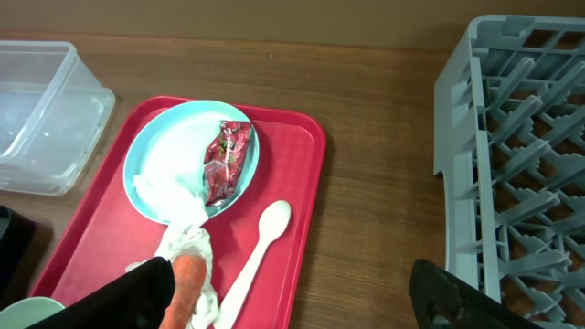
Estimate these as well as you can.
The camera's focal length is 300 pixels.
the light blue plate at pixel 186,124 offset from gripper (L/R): 153 mm left
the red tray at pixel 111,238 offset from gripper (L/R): 226 mm left
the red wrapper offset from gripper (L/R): 85 mm left
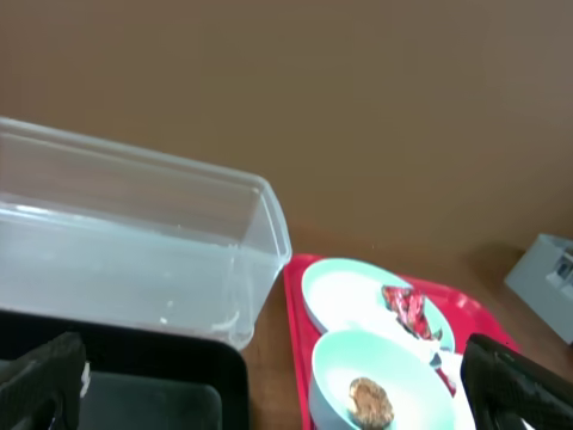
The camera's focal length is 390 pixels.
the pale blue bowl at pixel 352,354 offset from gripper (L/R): 70 mm right
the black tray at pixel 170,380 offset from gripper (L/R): 84 mm left
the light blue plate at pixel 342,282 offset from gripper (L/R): 83 mm right
